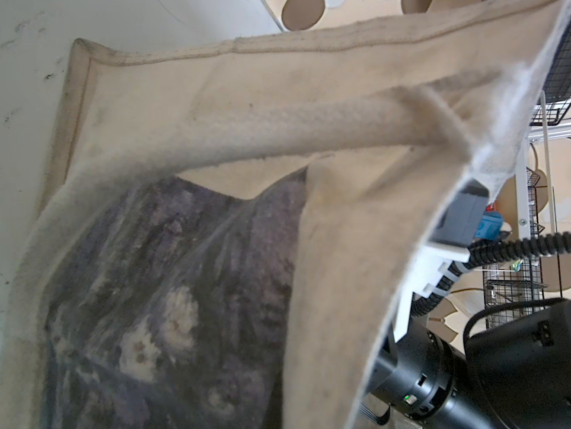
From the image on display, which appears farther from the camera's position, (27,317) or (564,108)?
(564,108)

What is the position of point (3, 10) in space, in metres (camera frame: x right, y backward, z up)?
(-0.186, -0.207, 0.126)

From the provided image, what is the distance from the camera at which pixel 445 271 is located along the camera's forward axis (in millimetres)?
165

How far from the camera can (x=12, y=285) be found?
19.4cm

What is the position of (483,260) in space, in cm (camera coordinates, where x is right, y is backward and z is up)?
(11.2, -15.6, -2.4)

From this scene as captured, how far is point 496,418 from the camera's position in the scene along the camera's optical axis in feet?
0.515

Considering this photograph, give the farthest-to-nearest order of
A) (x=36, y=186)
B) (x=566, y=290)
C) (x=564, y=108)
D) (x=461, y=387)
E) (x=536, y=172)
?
(x=536, y=172)
(x=566, y=290)
(x=564, y=108)
(x=36, y=186)
(x=461, y=387)

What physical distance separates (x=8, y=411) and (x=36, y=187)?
0.135 meters

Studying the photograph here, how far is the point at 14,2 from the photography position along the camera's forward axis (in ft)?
0.695

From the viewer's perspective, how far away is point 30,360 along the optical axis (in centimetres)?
19.1

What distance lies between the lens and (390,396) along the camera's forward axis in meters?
0.175

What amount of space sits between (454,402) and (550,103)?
440 millimetres

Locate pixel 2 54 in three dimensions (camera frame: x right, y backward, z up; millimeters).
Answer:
(-186, -205, 98)

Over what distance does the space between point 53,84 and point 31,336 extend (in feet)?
0.549

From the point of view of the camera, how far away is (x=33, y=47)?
0.219 metres

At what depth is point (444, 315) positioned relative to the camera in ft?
2.503

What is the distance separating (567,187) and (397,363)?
2.738 feet

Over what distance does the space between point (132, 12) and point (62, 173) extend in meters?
0.159

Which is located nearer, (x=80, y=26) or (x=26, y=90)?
(x=26, y=90)

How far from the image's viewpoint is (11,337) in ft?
0.630

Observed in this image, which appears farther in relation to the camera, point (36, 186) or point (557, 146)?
point (557, 146)

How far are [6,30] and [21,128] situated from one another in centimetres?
6.0

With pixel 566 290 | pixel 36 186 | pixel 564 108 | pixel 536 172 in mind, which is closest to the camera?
pixel 36 186
